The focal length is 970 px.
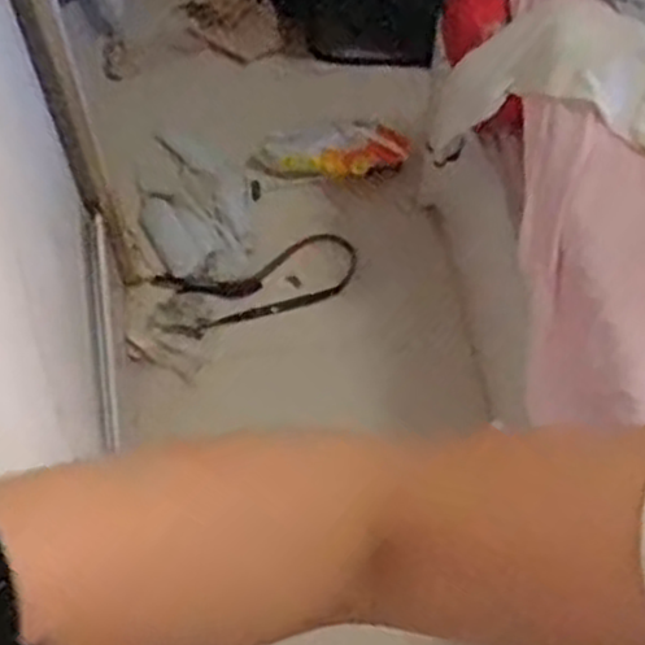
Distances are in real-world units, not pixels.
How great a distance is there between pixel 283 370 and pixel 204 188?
15.30 inches

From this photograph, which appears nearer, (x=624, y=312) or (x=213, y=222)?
(x=624, y=312)

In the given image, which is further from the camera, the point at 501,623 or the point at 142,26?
the point at 142,26

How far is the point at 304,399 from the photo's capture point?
1708mm

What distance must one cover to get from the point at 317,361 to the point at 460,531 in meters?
1.42

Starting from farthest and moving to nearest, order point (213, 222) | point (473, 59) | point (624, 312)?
point (213, 222) > point (473, 59) > point (624, 312)

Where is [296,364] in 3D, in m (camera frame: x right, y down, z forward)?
(-0.045, 0.075, 1.722)

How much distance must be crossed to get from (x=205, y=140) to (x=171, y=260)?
0.25m

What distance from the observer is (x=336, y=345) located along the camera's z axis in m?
1.74

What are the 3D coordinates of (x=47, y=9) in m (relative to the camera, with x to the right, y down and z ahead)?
(-0.326, -0.369, 1.213)

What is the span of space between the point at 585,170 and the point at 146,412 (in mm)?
798

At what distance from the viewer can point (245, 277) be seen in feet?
5.73

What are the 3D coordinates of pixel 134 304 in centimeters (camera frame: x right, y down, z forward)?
(-31.6, -2.8, 166.2)

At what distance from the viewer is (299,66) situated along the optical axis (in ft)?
6.62

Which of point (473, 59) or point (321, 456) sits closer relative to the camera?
point (321, 456)

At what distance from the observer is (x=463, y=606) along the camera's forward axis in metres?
0.31

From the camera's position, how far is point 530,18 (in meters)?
1.17

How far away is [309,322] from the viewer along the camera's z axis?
5.644 ft

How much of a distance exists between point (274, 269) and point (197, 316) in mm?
173

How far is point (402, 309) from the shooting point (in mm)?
1760

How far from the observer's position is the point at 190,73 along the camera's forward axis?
1.94 metres

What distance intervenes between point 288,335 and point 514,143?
1.864 ft

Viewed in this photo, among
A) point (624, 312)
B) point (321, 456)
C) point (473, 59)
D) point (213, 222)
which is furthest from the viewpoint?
point (213, 222)
